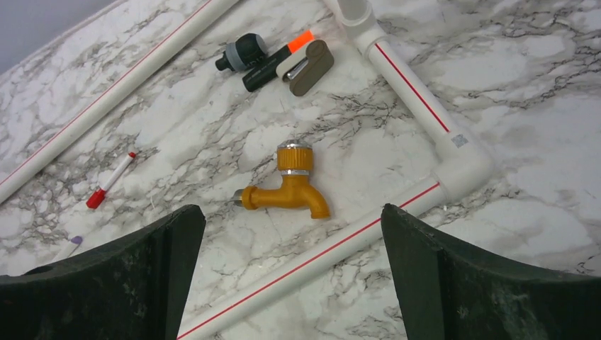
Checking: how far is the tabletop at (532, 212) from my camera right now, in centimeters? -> 25.7 centimeters from the camera.
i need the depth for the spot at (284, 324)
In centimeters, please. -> 31.4 centimeters from the camera.
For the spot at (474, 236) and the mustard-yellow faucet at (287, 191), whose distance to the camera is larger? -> The mustard-yellow faucet at (287, 191) lies farther out.
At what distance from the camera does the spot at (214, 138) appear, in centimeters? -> Estimated at 40.4 centimeters.
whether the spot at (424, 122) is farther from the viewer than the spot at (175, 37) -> nope
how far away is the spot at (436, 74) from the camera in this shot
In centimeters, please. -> Close to 31.4 centimeters.
